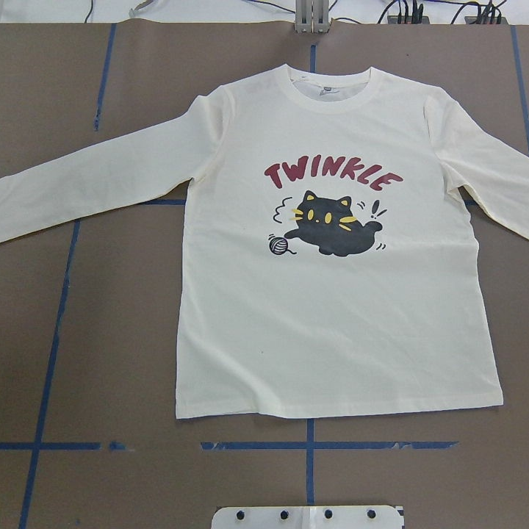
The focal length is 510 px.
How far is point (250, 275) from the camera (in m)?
0.851
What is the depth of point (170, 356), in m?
0.799
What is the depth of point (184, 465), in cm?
74.2
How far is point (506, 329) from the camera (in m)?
0.823
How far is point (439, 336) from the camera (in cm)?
81.8
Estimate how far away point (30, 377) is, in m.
0.788
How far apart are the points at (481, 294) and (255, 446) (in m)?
0.427
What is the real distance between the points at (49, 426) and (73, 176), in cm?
42.0
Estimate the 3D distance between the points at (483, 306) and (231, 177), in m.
0.483
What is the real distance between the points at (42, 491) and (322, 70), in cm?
84.4
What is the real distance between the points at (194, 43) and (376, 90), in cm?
37.8
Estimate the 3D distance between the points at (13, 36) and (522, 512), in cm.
124.5
